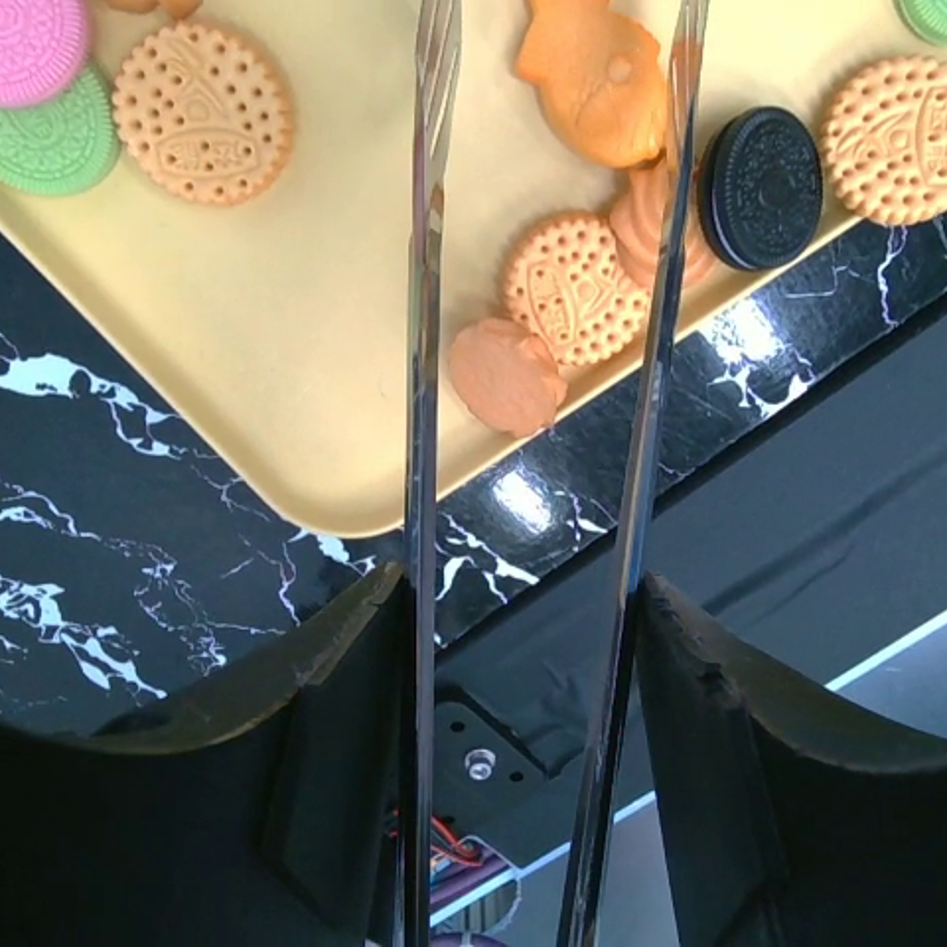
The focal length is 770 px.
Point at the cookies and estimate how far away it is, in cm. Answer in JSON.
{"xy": [202, 113], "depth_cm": 21.5}
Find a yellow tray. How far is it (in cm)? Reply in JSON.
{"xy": [294, 375], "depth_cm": 26.1}
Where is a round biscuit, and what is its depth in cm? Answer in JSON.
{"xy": [571, 287], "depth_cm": 24.5}
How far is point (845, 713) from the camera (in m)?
0.079
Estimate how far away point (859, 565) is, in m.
0.315
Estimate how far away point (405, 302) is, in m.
0.253
